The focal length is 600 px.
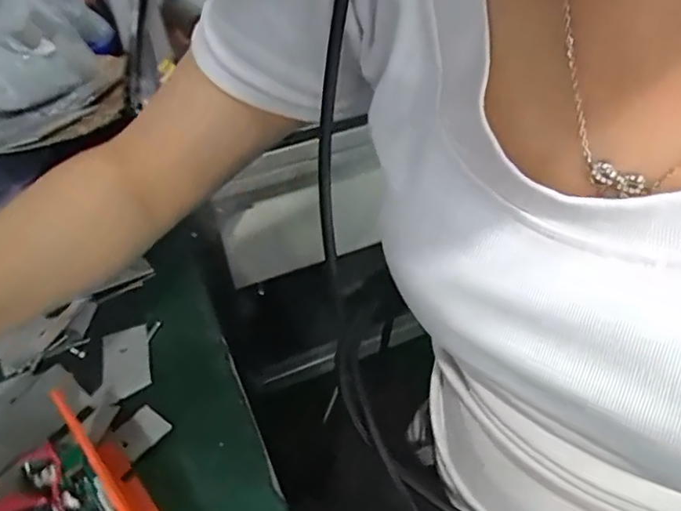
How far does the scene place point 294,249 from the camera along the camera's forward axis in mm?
751

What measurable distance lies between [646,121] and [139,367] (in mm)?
318

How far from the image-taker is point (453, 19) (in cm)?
20.2

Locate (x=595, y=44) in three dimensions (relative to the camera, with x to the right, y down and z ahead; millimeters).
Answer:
(71, -59, 166)

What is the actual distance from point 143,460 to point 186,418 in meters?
0.032

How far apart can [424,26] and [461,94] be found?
0.104 feet

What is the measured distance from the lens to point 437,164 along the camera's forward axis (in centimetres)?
20.6

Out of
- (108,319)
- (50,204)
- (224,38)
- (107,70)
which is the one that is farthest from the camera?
(107,70)

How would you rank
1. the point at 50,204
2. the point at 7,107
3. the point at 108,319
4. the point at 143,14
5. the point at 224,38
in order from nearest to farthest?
1. the point at 224,38
2. the point at 50,204
3. the point at 108,319
4. the point at 143,14
5. the point at 7,107

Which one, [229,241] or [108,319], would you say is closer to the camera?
[108,319]

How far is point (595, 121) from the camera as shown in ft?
0.561

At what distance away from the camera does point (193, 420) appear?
33.0cm

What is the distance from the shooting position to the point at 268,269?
733 millimetres

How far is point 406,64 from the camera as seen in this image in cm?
21.7

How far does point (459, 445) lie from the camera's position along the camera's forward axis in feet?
1.100

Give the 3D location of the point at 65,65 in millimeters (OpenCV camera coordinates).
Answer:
(-356, -246, 770)

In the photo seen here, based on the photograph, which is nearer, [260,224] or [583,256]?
[583,256]

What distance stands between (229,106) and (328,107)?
11.4 centimetres

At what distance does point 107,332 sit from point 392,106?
27.6 cm

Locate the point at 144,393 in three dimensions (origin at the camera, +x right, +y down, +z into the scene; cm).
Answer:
(-11.7, 8.2, 35.5)

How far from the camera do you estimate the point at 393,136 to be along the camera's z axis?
22.9 cm

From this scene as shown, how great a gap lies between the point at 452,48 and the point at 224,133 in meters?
0.177

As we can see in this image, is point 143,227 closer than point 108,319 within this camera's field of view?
Yes
